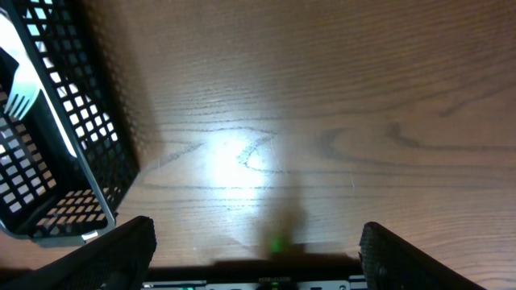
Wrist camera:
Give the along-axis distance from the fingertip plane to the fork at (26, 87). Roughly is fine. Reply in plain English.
Around 20 cm to go.
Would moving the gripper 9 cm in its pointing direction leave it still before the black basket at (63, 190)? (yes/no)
yes
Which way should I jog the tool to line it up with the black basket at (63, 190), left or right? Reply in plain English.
I'd say left.
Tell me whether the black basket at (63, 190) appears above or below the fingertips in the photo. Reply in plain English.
The black basket at (63, 190) appears above the fingertips in the photo.
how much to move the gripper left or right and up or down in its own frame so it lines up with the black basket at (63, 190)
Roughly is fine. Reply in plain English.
Move the gripper 24 cm left and 12 cm down.
